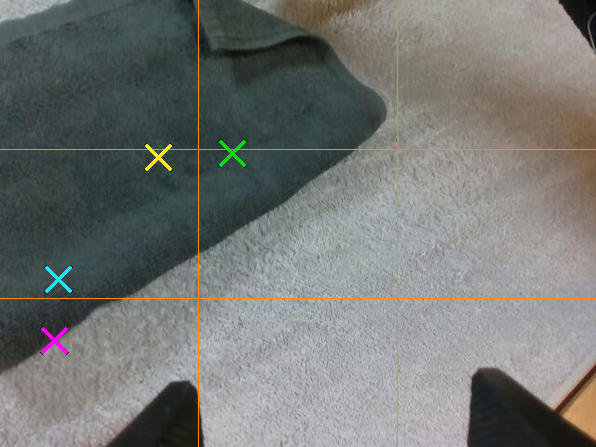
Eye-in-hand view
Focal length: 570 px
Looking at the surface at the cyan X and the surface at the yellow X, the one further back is the surface at the yellow X.
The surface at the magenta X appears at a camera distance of 275 millimeters.
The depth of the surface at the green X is 351 millimeters.
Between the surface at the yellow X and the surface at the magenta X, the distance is 120 millimeters.
